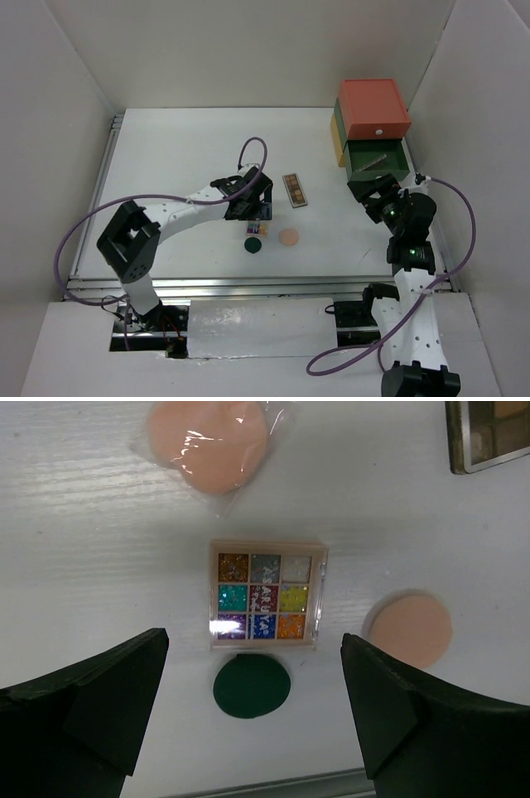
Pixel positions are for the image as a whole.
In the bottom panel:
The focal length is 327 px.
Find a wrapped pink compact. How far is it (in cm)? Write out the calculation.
Position in the image: (211, 438)
Edges: (150, 447), (265, 447)
Span in pixels = 265 - 150 = 115 px
Actual span: about 5.9 cm
Distance from the camera = focal length * actual span / span in pixels = 327 * 5.9 / 115 = 16.8 cm
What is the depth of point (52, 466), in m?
0.17
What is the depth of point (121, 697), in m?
0.10
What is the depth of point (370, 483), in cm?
19.1
